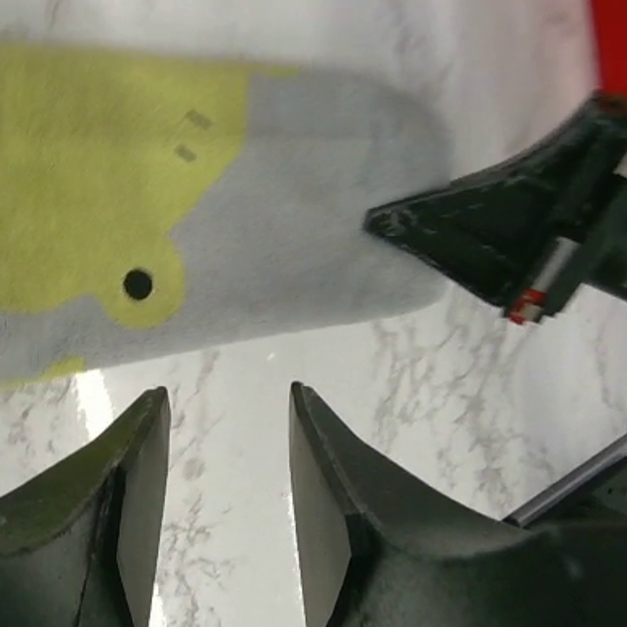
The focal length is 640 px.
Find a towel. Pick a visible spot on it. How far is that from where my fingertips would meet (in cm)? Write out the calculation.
Where the fingertips would meet: pixel (225, 400), depth ≈ 14.9 cm
Towel: pixel (143, 206), depth ≈ 27.9 cm
Forward = object depth − fingertip depth = 27.9 − 14.9 = 13.0 cm
Right of the fingertips ≈ -3.8 cm
Down from the fingertips ≈ -6.9 cm
Distance = √(forward² + right² + down²) = √(13.0² + (-3.8)² + (-6.9)²) = 15.2 cm
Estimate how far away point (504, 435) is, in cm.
49.7
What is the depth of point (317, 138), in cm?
31.9
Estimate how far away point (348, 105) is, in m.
0.33
